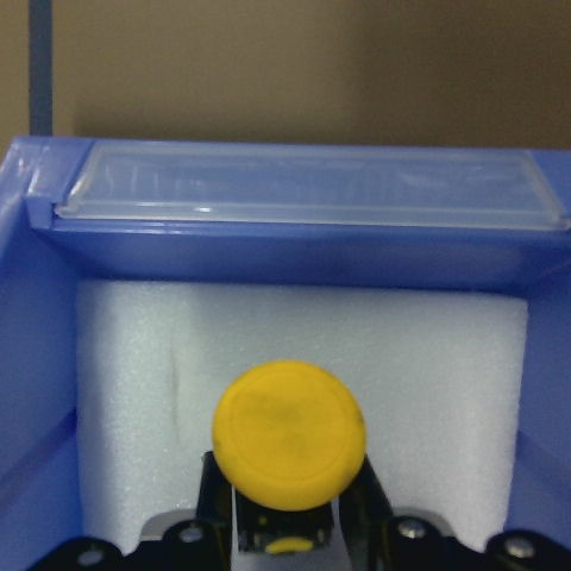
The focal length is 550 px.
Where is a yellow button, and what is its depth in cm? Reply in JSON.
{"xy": [289, 433], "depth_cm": 14.0}
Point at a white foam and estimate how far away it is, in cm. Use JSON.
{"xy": [430, 362], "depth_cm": 21.6}
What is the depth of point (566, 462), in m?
0.187
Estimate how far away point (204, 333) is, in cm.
21.8
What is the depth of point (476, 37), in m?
0.222
